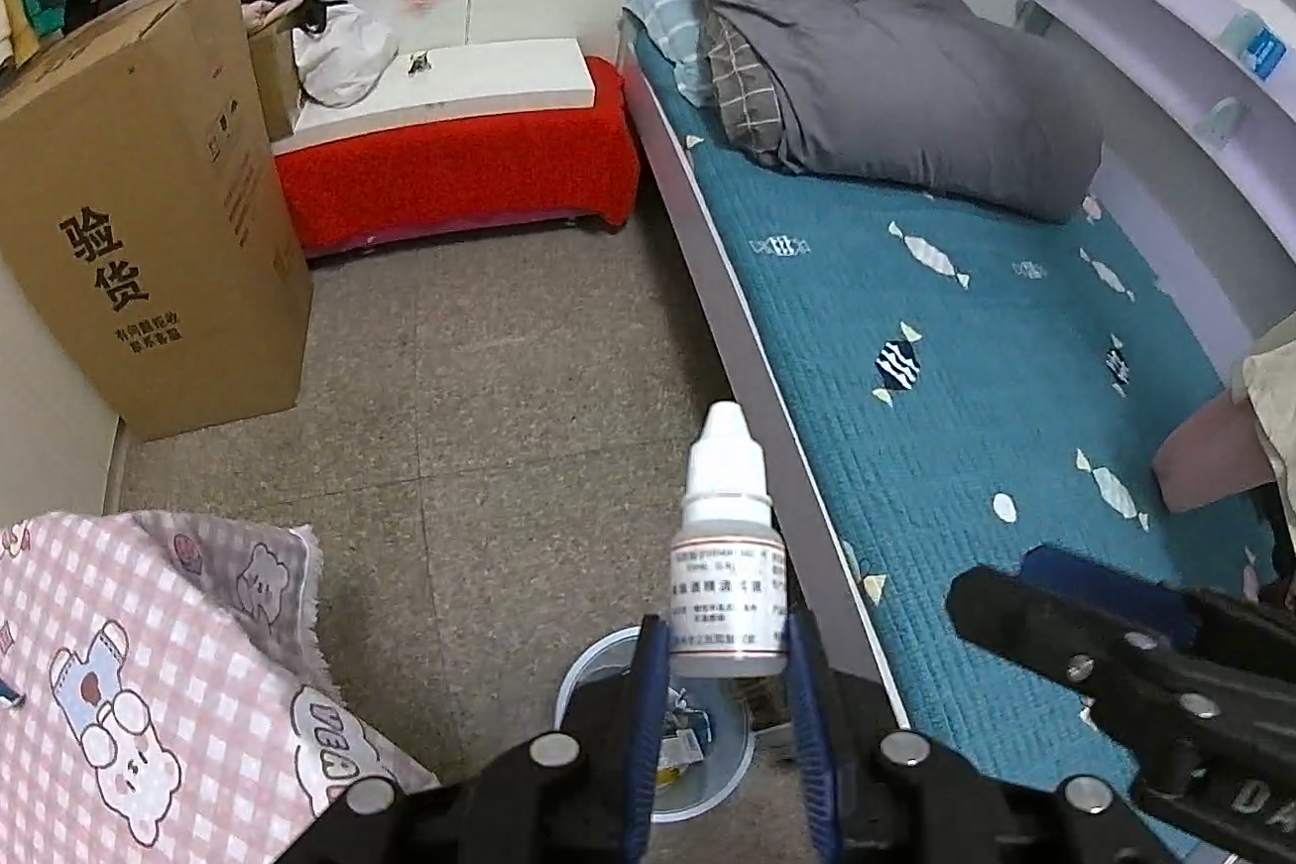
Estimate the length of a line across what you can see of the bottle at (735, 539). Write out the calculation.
Actual size ≈ 2.2 cm
Endpoints: (673, 542), (781, 538)
Apparent size = √((781 - 673)² + (542 - 538)²) = 108 px
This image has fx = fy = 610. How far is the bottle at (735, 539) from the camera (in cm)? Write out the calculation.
Depth = focal length · actual size / apparent size = 610 · 2.2 / 108 = 12.4 cm
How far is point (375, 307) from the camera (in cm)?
114.9
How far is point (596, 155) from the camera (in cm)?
114.5
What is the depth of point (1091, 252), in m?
1.168
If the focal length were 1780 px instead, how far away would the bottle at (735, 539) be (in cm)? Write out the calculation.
Depth = focal length · actual size / apparent size = 1780 · 2.2 / 108 = 36.3 cm
